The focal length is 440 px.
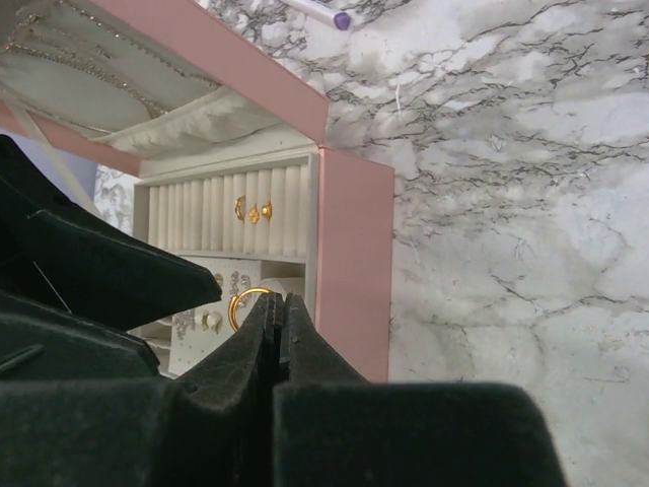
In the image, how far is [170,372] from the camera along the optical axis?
0.352 metres

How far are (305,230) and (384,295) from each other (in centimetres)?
7.6

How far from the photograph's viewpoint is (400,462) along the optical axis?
0.098ft

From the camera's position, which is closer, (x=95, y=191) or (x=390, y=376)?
(x=390, y=376)

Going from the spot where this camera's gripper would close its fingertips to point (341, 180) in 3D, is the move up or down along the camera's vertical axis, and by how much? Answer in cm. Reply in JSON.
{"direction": "up", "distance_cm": 5.8}

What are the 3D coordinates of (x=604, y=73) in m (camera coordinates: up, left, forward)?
(0.088, -0.145, 0.235)

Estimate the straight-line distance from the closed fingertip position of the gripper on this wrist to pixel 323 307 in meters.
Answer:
0.110

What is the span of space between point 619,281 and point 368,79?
212 millimetres

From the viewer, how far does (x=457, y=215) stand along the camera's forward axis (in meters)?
0.285

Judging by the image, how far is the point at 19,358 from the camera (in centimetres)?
12.7

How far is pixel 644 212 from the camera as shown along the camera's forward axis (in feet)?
0.730

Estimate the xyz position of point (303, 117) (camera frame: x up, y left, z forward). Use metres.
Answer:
(0.070, 0.012, 0.243)

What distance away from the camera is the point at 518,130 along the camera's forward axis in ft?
0.860

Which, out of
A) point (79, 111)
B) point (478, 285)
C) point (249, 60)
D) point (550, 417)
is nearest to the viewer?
point (249, 60)

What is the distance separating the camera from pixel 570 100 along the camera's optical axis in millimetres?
245

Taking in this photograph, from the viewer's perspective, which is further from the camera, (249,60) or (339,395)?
(249,60)

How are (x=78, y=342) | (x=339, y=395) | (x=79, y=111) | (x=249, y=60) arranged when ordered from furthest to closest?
(x=79, y=111) > (x=249, y=60) > (x=78, y=342) > (x=339, y=395)

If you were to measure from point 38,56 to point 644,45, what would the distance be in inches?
12.68

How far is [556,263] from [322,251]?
0.128 meters

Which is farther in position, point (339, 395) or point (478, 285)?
point (478, 285)

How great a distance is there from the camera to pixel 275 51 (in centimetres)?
40.4

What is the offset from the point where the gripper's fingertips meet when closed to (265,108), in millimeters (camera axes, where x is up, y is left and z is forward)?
(88, 17, 73)

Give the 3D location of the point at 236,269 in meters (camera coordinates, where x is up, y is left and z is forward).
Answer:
(-0.018, 0.063, 0.312)

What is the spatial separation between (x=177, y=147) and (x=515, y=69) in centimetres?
23.0

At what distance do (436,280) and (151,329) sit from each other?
25.8 cm

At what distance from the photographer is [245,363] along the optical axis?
0.084 m

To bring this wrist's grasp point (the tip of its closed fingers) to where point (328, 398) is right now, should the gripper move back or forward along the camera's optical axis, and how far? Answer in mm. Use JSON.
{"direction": "back", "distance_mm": 116}
